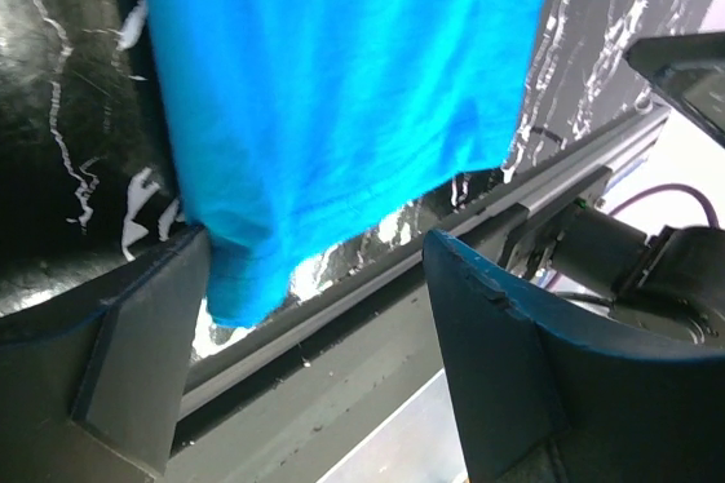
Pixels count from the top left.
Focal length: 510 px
how much further forward from the jaw tips to the blue cloth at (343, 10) -> About 4.7 centimetres.
Would the tool's pointing direction hit within 2 centimetres of the blue cloth? -> No.
